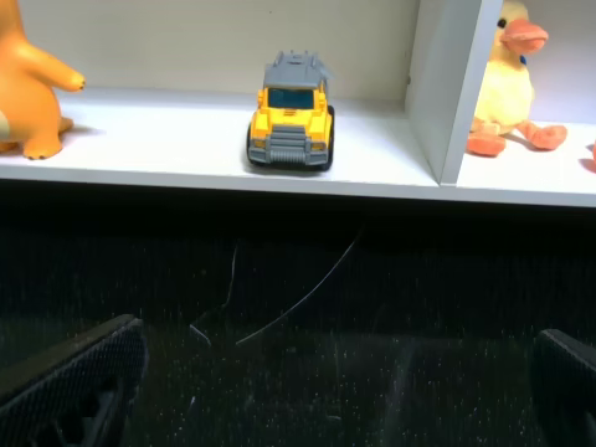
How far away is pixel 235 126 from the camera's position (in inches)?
14.76

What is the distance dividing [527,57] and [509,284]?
0.218 meters

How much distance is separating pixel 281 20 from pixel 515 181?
0.277 metres

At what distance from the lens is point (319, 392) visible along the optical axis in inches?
9.84

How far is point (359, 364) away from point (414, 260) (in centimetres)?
12.9

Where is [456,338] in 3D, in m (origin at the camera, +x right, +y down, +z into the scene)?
(0.115, 0.083, 0.286)

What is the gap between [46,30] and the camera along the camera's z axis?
436mm

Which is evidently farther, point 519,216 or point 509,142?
point 519,216

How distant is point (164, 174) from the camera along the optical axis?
0.981 ft

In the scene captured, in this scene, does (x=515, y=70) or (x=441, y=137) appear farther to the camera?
(x=515, y=70)

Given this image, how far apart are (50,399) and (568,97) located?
0.475 m

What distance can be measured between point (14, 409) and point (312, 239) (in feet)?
1.081

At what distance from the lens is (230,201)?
440mm

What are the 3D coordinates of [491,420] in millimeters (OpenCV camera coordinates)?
(116, 118, 234)

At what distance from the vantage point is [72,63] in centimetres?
45.3

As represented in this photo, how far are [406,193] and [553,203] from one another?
0.108 m

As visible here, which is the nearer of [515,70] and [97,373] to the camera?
[97,373]

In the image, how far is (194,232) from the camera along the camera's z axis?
392 millimetres

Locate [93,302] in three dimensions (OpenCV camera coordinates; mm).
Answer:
(-156, 60, 314)

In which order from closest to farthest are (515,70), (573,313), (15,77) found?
(15,77)
(573,313)
(515,70)

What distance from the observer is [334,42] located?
0.417 metres

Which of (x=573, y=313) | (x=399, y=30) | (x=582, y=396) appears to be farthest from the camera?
(x=399, y=30)

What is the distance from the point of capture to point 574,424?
0.259 ft
